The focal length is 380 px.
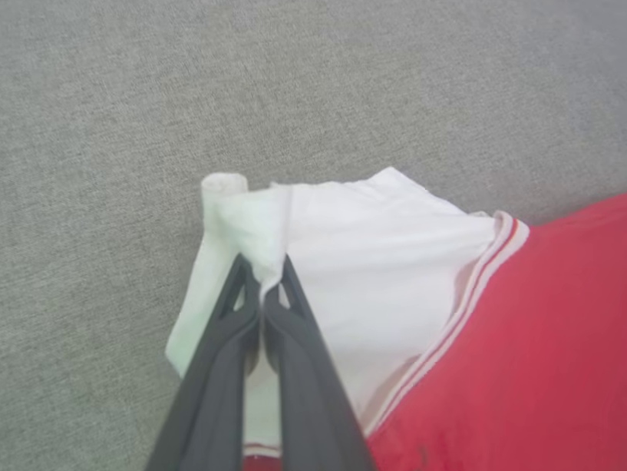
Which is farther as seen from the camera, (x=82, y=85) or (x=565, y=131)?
(x=565, y=131)

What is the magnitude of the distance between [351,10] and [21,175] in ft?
0.752

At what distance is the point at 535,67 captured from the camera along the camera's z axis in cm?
28.3

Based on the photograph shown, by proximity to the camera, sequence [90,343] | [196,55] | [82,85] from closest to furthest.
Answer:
[90,343] < [82,85] < [196,55]

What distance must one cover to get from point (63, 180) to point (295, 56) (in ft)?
0.495

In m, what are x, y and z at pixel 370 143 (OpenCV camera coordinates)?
(0.032, -0.053, 0.221)

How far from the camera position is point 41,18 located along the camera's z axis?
203 mm

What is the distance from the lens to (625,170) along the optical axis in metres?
0.272

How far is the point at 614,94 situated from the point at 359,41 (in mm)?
204

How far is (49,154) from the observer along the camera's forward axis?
0.173 m

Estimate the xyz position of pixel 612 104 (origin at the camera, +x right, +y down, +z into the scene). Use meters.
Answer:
(0.221, -0.097, 0.292)

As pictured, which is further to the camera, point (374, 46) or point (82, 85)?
point (374, 46)

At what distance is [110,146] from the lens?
0.596 ft

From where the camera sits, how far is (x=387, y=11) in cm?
26.8

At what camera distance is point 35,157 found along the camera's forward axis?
17.0 cm

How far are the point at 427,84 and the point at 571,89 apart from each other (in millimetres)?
119

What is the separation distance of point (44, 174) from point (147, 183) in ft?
0.160

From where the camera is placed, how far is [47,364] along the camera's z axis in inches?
5.70

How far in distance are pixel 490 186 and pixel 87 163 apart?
22.4 centimetres

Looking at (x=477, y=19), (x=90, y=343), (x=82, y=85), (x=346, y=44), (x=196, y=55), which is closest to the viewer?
(x=90, y=343)

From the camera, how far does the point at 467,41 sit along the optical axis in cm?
27.4

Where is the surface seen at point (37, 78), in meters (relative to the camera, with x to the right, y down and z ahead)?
(-0.148, -0.085, 0.186)

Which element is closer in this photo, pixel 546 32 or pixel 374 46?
pixel 374 46
